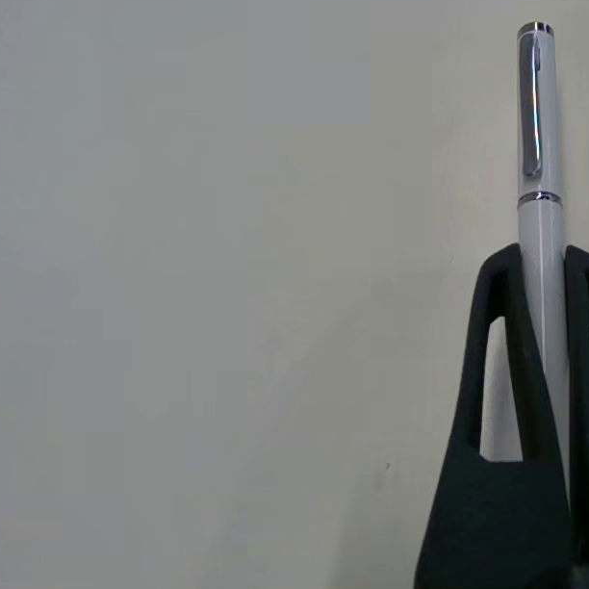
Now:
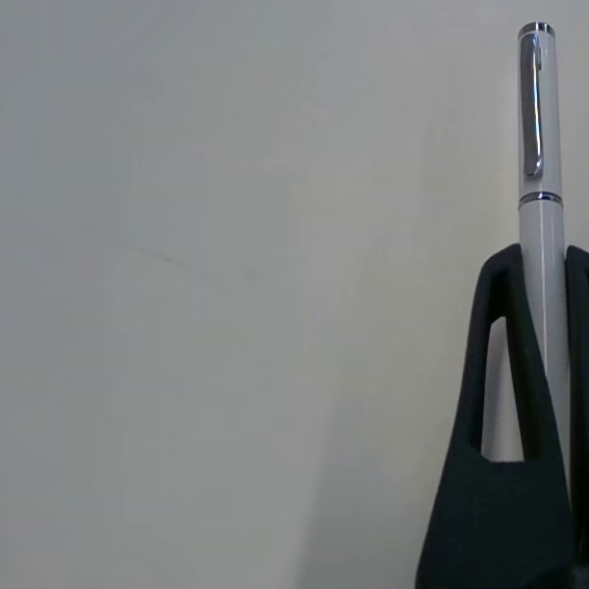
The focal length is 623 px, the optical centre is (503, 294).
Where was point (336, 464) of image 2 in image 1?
out of view
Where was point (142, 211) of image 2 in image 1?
out of view
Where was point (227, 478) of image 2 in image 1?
out of view
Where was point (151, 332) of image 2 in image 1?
out of view
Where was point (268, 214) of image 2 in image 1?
out of view
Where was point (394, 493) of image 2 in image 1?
out of view
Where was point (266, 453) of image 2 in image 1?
out of view
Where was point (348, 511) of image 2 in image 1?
out of view
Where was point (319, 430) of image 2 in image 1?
out of view
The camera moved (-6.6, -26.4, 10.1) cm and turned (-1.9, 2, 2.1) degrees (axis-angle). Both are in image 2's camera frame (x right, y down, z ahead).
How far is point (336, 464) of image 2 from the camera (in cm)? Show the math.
Match in image 1: out of view, so can't triangulate
Depth ≈ 13.2 cm
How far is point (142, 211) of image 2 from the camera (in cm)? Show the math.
Match in image 1: out of view, so can't triangulate
Depth ≈ 15.4 cm
